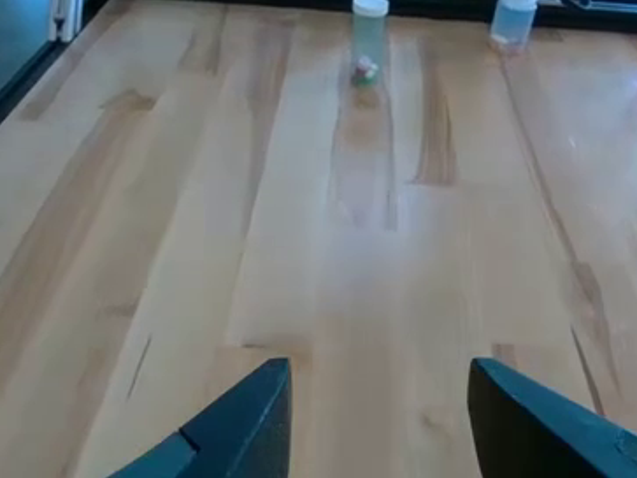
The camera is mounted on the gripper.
end effector tip to the green bottle near <367, 65> distance (centimetres): 40.2
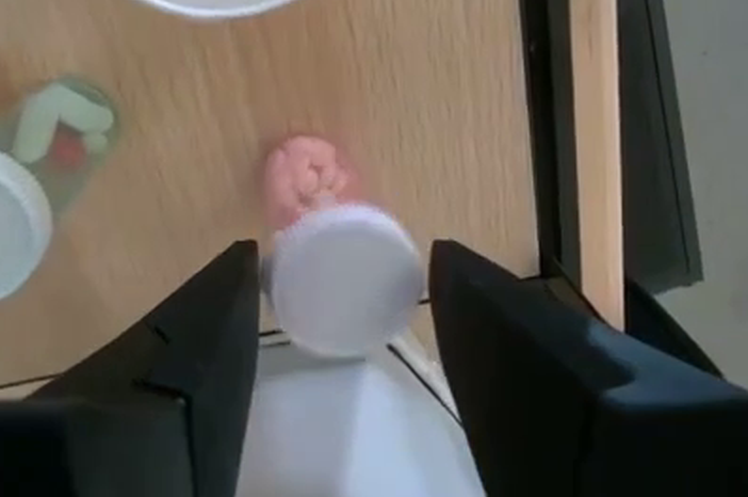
end effector tip to the small pink bottle distance (centimetres): 1.0
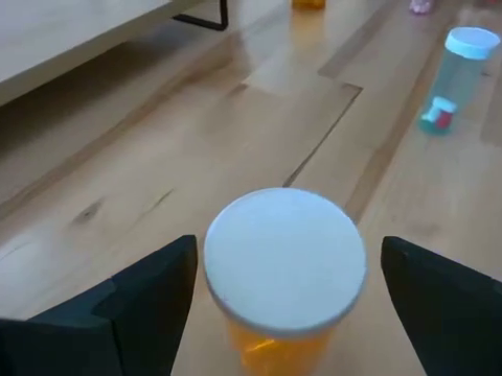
end effector tip to the white-capped orange medicine bottle distance (centimetres): 2.4
